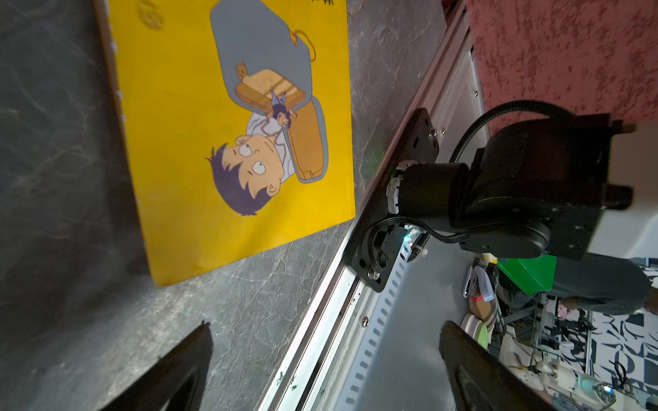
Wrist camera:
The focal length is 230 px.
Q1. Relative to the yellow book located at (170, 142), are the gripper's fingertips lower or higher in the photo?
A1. lower

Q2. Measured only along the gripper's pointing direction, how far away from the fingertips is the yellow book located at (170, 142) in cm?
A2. 4.1cm

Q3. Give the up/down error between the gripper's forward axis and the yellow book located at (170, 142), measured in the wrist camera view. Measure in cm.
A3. up: 6.5cm

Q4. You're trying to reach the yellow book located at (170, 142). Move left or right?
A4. left

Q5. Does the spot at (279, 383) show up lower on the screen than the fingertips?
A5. yes

